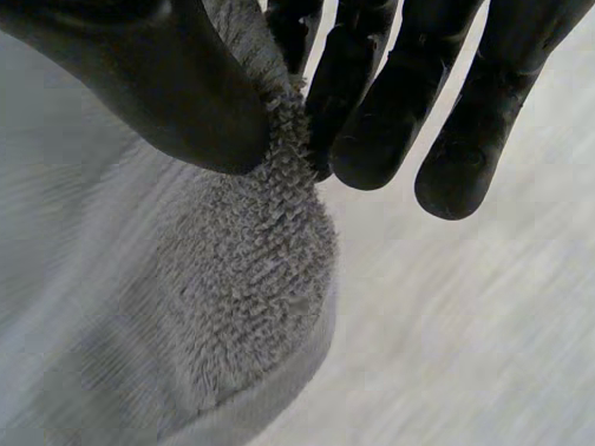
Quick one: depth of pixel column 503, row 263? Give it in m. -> 0.549 metres.
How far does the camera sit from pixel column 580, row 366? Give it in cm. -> 53.0 centimetres.
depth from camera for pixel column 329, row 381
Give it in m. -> 0.540 metres.
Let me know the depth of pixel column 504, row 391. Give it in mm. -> 530 millimetres.
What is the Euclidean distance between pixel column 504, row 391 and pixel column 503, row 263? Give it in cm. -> 14.6 centimetres.
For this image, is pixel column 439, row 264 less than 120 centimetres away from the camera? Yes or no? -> Yes.
